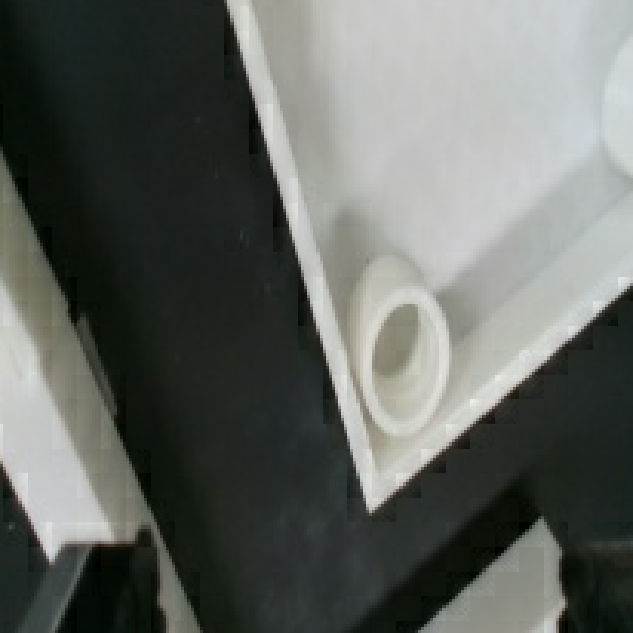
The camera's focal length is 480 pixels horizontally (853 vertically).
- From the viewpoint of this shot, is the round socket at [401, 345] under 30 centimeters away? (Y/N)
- Y.
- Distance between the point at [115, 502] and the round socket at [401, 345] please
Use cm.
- About 11.0 centimeters.
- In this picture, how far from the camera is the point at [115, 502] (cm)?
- About 17.1 centimeters.
